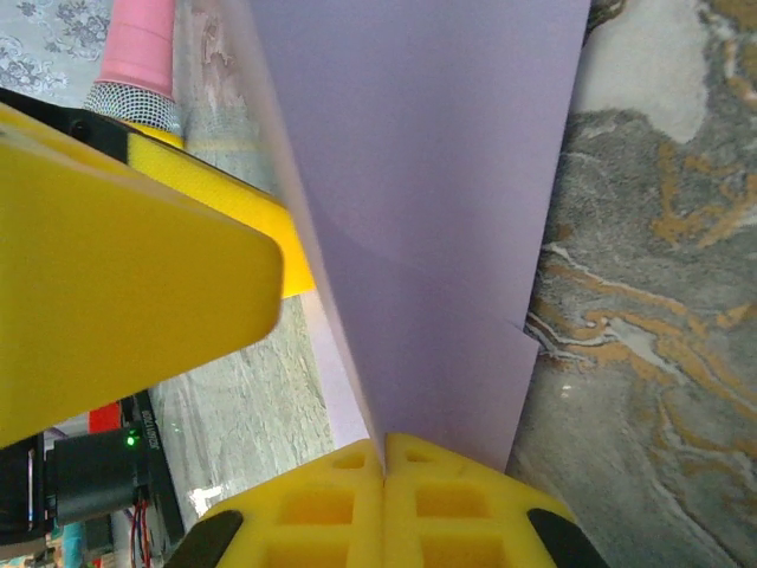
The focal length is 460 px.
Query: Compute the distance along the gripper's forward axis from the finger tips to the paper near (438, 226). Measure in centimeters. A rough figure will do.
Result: Still 2 cm.
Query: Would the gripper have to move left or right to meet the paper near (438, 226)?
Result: The paper near (438, 226)? right.
